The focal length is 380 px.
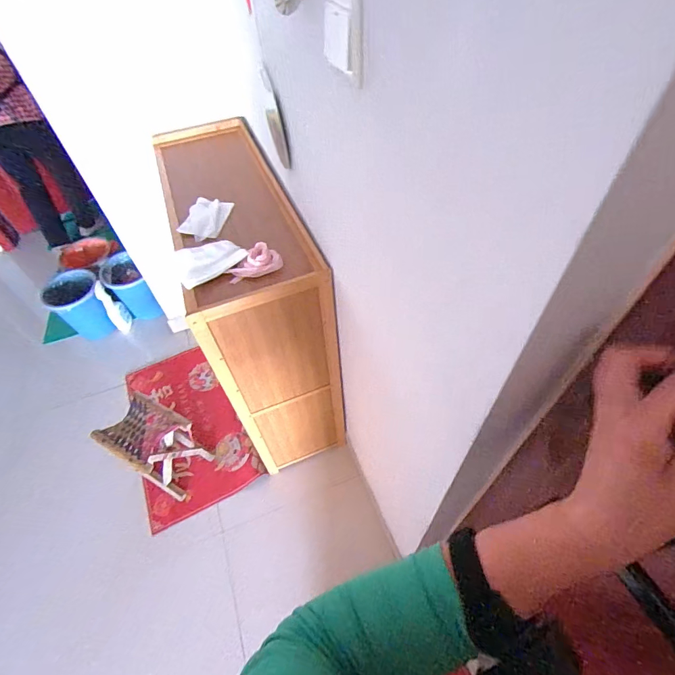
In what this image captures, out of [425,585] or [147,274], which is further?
[147,274]

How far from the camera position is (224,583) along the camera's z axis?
1289mm

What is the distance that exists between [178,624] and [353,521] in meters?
0.639

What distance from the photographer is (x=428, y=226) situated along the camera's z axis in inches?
39.98

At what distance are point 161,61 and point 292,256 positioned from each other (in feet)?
3.934

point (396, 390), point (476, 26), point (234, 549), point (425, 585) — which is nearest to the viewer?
point (425, 585)

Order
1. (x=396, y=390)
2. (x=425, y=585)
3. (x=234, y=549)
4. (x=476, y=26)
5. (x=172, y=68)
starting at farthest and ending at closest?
(x=172, y=68) → (x=234, y=549) → (x=396, y=390) → (x=476, y=26) → (x=425, y=585)

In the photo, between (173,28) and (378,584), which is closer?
(378,584)

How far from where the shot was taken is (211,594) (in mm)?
1282

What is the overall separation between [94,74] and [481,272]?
4.615 ft

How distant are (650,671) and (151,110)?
1.901 metres

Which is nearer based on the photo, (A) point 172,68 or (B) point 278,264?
(B) point 278,264

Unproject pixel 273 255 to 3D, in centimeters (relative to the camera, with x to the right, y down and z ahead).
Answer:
(-14.7, -18.8, 88.4)

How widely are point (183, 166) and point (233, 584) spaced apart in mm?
1403

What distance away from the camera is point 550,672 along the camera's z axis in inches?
11.00

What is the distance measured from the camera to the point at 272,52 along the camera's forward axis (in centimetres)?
76.5

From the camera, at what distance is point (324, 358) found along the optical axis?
106.0 cm

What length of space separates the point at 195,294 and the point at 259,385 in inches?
12.41

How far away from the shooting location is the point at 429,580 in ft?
0.919

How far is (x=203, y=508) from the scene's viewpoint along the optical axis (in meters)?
1.412

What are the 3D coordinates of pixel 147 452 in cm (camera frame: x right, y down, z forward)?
(-61.6, 37.4, 124.5)

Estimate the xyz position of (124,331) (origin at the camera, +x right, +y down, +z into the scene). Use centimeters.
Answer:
(-110.2, -3.0, 198.2)

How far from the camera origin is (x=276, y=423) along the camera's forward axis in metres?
1.227
